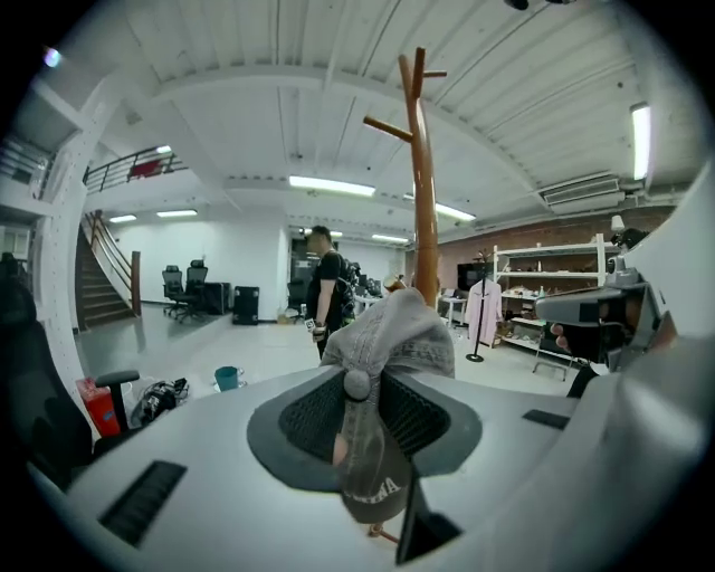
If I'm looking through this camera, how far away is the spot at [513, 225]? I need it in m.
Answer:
2.96 meters.
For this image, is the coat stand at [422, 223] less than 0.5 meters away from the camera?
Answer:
Yes.
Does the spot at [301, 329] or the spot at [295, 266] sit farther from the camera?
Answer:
The spot at [295, 266].
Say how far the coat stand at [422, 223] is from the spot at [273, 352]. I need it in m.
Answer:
2.75 meters.
